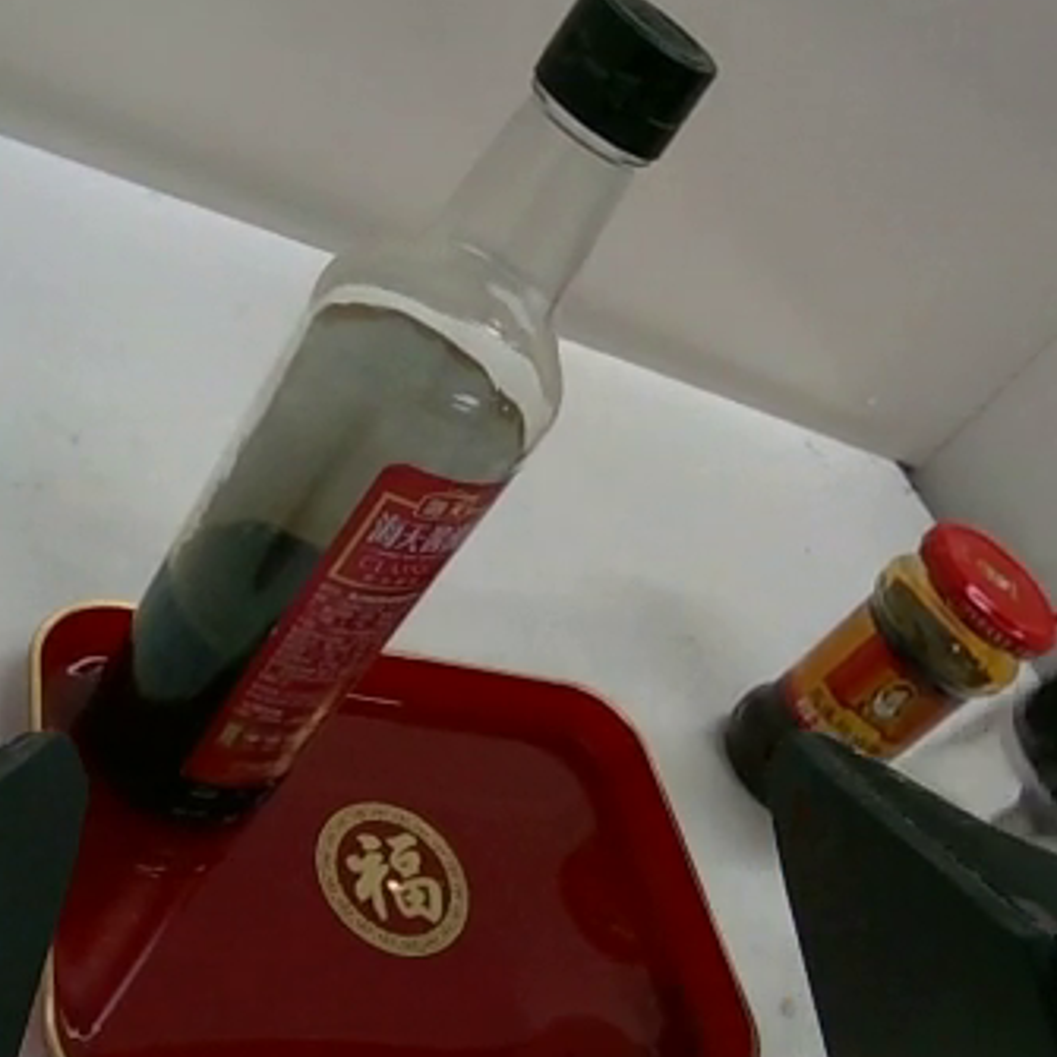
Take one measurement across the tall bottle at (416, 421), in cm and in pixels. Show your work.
Physical size ≈ 5.8 cm
Edge pixels: (298, 335), (502, 484)
Size in the image = sqrt((502 - 298)^2 + (484 - 335)^2) = 253 px
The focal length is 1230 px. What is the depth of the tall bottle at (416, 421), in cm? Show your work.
Distance from the camera = focal length * physical size / size in the image = 1230 * 5.8 / 253 = 28.2 cm
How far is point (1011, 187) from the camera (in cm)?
76.2
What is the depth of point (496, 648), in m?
0.510
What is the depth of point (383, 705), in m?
0.448
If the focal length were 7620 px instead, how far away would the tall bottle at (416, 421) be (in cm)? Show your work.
Distance from the camera = focal length * physical size / size in the image = 7620 * 5.8 / 253 = 174.7 cm
